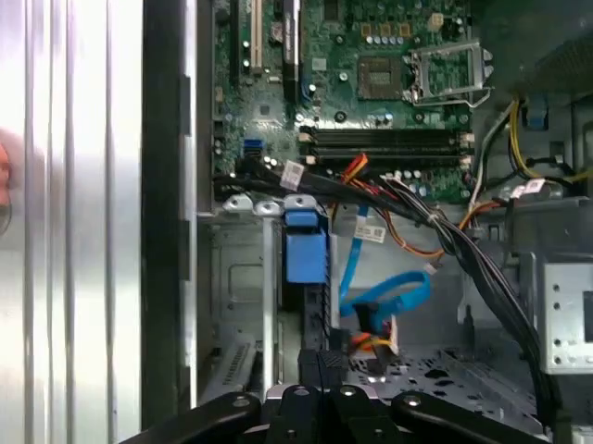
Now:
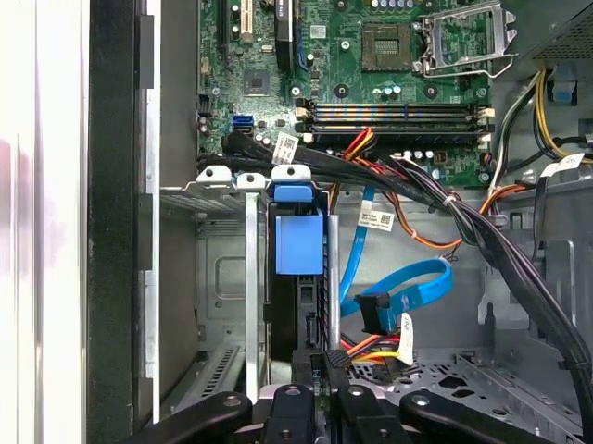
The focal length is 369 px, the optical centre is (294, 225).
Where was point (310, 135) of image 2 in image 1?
[313, 158]
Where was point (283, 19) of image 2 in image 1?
[290, 62]
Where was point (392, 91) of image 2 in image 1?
[384, 117]
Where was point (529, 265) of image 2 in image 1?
[499, 274]
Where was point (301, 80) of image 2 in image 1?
[304, 107]
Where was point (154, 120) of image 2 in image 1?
[191, 161]
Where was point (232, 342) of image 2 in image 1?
[242, 340]
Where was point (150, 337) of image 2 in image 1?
[188, 334]
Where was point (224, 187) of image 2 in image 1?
[245, 212]
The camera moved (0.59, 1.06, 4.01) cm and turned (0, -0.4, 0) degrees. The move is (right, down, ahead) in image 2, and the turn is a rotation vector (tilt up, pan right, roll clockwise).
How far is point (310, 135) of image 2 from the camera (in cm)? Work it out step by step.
In image 1: (313, 158)
Lens distortion: small
With the camera's turn undone = (313, 158) rotated by (0, 0.4, 0) degrees = (316, 158)
Disparity in y = 158 - 135 = 23 px
Pixels from centre = 158 - 225 = -67 px
Depth = (focal length * move down - pixels from centre * move ahead) / disparity = (369 * 1.06 - (-67) * 4.01) / 23 = (391.14 - (-268.67)) / 23 = 659.81 / 23 = 28.7 cm
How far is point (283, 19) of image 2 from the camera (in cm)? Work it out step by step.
In image 1: (290, 62)
Lens distortion: small
With the camera's turn undone = (290, 62) rotated by (0, 0.4, 0) degrees = (293, 62)
Disparity in y = 62 - 19 = 43 px
Pixels from centre = 62 - 225 = -163 px
Depth = (focal length * move down - pixels from centre * move ahead) / disparity = (369 * 1.06 - (-163) * 4.01) / 43 = (391.14 - (-653.63)) / 43 = 1044.77 / 43 = 24.3 cm
